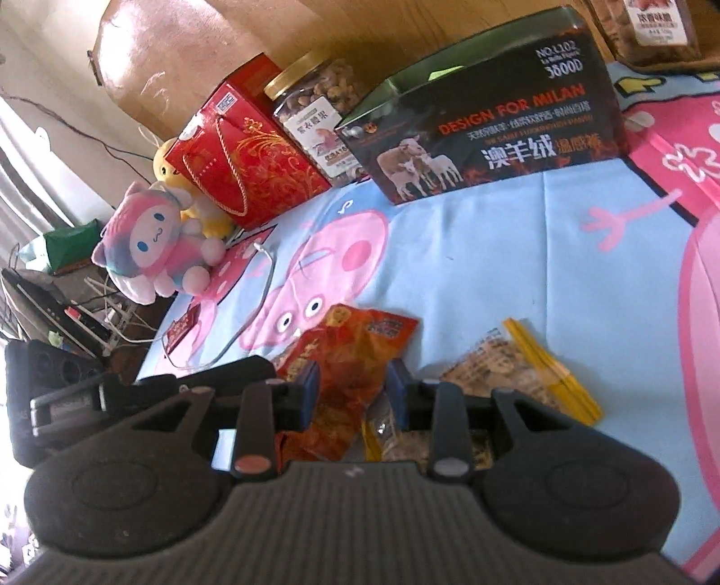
Of the plush toy @ [152, 248] and the yellow strip @ [573, 392], the one farther from the camera is the plush toy.
Point [490, 258] appears at a camera distance of 172 millimeters.
The 3D distance between the open dark box @ [486, 117] and the plush toy @ [152, 248] comes to 463 millimeters.
The depth of the open dark box @ [486, 117] is 172 millimeters.
Going straight from the red gift bag @ [242, 153] to the yellow strip @ [573, 392] covers 428 millimeters.
The picture puts the red gift bag @ [242, 153] at a depth of 397 millimeters.
Point [384, 343] sits 173 millimeters from the camera.
